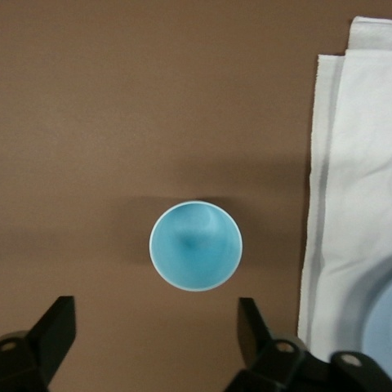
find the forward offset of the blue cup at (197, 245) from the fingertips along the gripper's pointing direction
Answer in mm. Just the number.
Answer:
170
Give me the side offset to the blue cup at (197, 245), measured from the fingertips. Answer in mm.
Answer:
33 to the right
